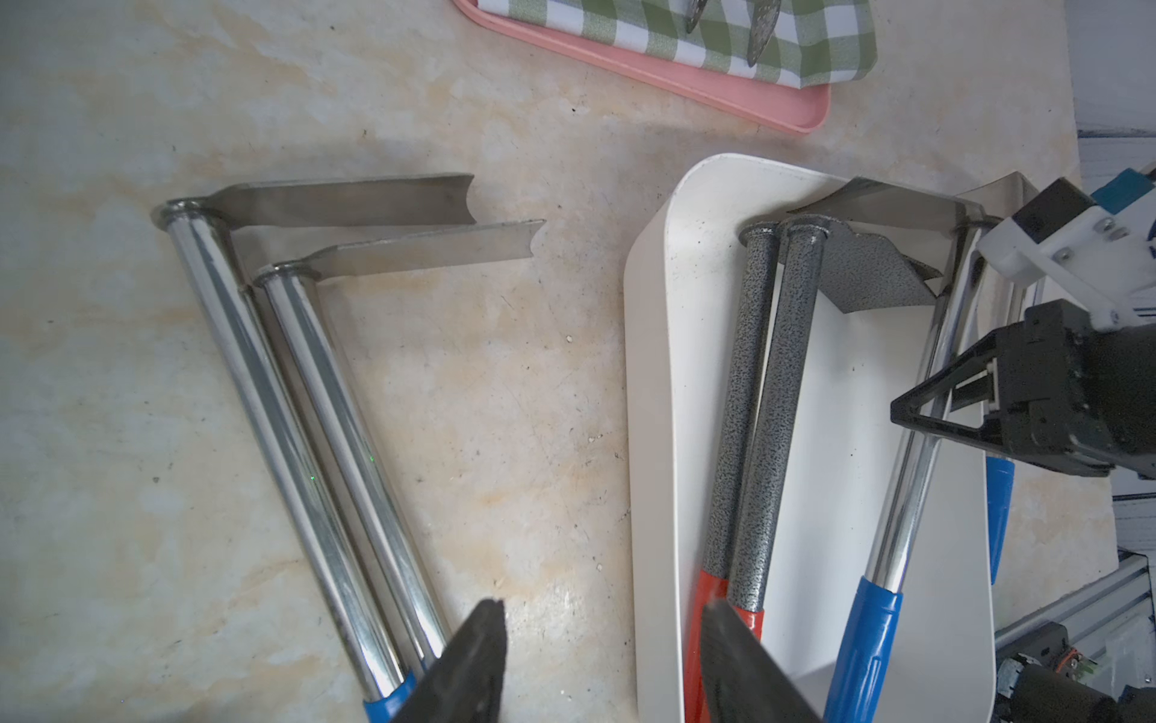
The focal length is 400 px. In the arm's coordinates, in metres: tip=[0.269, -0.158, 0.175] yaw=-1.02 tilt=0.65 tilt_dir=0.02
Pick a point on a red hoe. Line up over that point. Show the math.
Red hoe: at (790, 376)
Going straight down, the gripper lands at: (491, 484)
Error right in the image ≈ 0.171 m
Error up in the image ≈ 0.061 m
Image right, in the arm's axes = (cos(yaw), sin(yaw)) = (cos(-1.02), sin(-1.02)) = (0.523, -0.852)
Image up, in the arm's axes = (-sin(yaw), cos(yaw)) = (0.852, 0.523)
Move = error right × image right + error up × image up = 0.171 × (0.523, -0.852) + 0.061 × (0.852, 0.523) = (0.141, -0.114) m
New position = tip + move = (0.269, -0.158) + (0.141, -0.114) = (0.410, -0.272) m
Length of the move = √(0.141² + (-0.114)²) = 0.181 m
Lined up before the move (within 0.02 m)? 0.181 ≥ 0.02, so no
